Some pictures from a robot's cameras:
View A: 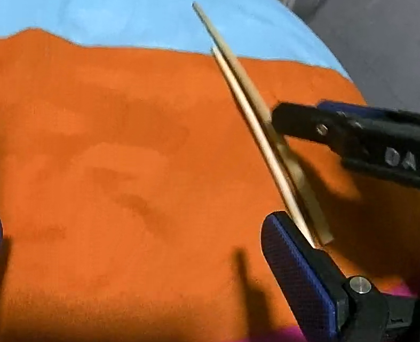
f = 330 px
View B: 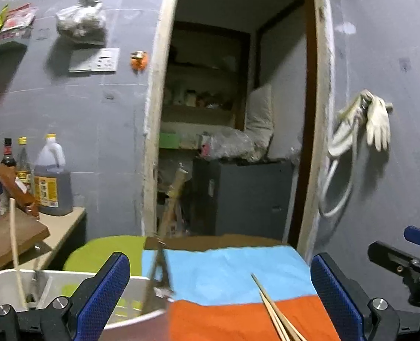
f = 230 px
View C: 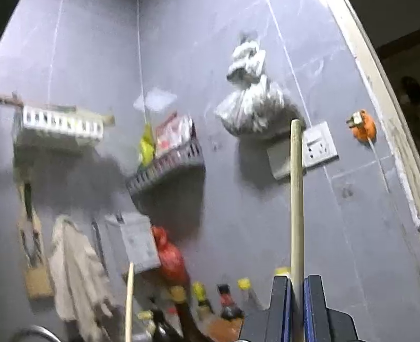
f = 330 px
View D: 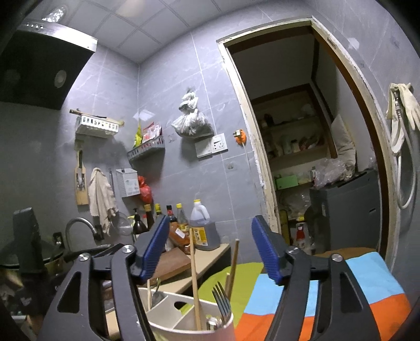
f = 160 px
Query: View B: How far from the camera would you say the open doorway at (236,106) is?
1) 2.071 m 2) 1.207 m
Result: 1)
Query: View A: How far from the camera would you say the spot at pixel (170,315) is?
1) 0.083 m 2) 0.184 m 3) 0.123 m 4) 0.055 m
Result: 3)
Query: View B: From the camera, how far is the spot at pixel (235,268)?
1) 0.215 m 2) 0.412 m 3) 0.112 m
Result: 2)
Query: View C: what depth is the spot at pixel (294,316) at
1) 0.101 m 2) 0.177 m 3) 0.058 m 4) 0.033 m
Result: 1)
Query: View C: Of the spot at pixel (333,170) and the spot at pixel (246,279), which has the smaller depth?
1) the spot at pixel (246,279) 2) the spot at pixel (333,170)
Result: 2)
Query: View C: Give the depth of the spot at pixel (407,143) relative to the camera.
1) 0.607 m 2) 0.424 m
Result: 1)
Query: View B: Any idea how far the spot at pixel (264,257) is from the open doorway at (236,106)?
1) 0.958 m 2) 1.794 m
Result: 2)
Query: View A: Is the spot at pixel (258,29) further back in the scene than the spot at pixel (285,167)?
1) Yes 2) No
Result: 1)
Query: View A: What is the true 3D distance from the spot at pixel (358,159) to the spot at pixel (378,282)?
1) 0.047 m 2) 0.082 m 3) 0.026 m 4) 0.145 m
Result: 2)
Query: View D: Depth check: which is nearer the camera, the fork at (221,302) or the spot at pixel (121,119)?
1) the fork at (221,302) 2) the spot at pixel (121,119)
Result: 1)
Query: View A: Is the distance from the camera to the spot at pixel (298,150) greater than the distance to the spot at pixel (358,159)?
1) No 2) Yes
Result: 2)
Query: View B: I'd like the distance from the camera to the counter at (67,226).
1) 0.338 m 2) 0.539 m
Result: 2)
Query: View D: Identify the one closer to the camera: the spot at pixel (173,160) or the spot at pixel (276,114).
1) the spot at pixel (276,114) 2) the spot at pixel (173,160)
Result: 2)
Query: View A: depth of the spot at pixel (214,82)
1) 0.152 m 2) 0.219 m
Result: 2)
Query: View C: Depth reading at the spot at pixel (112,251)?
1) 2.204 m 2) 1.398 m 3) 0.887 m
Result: 3)
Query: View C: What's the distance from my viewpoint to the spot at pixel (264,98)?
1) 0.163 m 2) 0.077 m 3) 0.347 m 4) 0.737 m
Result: 4)
